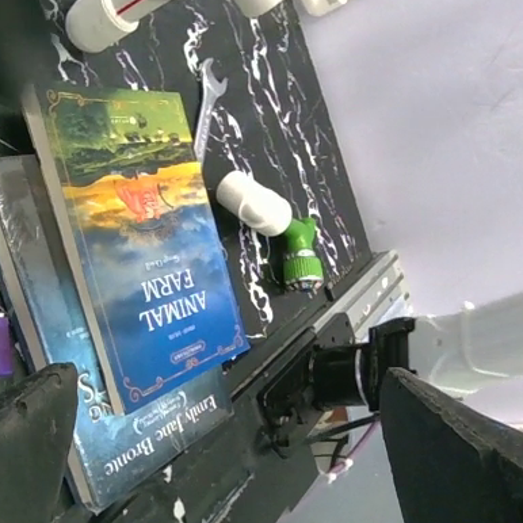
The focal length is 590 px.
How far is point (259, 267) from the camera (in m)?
0.564
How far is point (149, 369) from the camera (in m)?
0.386
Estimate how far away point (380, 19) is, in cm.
70.4
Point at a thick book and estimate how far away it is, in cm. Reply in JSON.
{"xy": [111, 136], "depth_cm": 39.1}
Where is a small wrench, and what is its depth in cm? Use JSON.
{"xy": [210, 86], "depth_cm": 53.7}
